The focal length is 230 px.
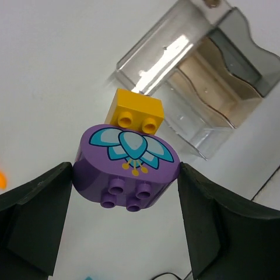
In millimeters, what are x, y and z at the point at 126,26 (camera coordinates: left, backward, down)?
(27, -443, -222)

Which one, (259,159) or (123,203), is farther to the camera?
(259,159)

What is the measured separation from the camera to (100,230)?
447 millimetres

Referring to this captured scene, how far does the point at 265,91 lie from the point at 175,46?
19.4 centimetres

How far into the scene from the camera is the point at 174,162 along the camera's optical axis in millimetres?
143

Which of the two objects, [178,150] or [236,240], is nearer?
[236,240]

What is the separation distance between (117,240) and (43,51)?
392 mm

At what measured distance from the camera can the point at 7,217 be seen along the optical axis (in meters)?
0.073

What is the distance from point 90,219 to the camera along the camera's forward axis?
443mm

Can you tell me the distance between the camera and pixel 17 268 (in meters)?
0.080

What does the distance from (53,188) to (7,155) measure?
36.0cm

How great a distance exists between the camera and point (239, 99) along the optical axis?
1.570ft

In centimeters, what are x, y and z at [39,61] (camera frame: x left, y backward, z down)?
(18.7, -41.7, -14.6)

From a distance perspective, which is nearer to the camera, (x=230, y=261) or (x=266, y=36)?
(x=230, y=261)

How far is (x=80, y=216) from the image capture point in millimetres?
440

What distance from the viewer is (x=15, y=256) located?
0.078m

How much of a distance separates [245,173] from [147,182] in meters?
0.439
